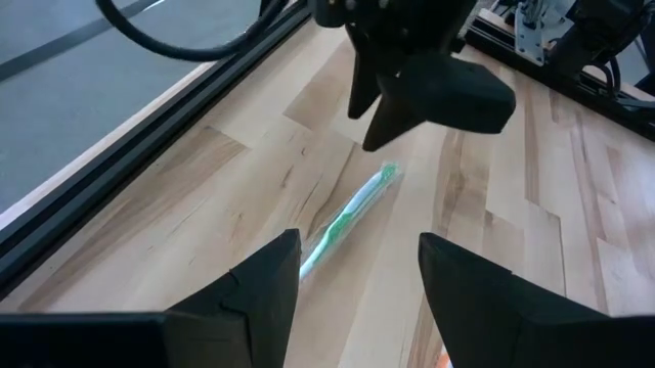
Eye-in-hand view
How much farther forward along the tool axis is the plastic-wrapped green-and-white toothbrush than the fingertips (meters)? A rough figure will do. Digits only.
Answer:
0.19
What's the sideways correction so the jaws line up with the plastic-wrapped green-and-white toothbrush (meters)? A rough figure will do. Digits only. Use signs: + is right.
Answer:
0.03
